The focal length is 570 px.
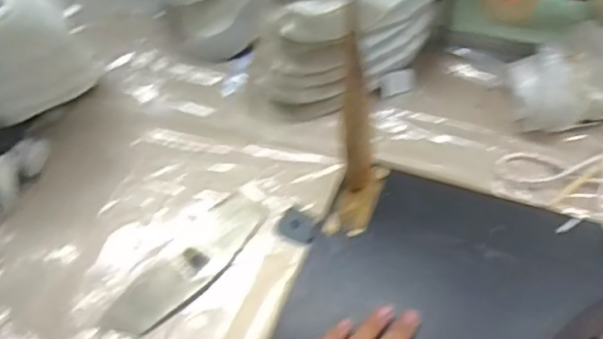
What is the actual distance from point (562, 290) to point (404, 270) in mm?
128

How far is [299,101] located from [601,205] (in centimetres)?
31.3

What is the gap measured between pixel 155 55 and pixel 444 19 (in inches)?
12.92

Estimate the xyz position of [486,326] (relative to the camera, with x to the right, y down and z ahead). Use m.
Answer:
(0.145, 0.123, 0.430)

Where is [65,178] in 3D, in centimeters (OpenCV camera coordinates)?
(-22.7, 0.9, 58.4)

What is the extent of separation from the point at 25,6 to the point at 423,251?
0.399 meters

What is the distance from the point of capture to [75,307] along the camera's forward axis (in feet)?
1.650

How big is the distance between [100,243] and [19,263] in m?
0.070

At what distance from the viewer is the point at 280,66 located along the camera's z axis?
591 mm

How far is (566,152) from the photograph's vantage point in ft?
1.738

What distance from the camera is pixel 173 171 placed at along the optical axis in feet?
1.897

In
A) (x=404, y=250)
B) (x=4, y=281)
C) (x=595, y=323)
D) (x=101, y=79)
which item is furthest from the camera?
(x=101, y=79)

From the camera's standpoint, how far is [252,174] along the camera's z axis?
56.0cm

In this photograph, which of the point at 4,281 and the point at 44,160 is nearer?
the point at 4,281

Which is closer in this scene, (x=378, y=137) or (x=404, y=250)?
(x=404, y=250)

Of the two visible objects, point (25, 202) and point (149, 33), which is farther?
point (149, 33)

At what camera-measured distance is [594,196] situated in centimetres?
49.5

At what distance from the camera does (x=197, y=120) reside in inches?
24.19

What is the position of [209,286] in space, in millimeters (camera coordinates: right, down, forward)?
(-78, 100, 499)

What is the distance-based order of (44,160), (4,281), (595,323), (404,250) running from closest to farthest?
(595,323) → (404,250) → (4,281) → (44,160)

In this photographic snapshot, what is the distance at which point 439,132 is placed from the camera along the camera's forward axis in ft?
1.852

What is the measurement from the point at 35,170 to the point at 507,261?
0.451m

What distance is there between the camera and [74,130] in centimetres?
61.8
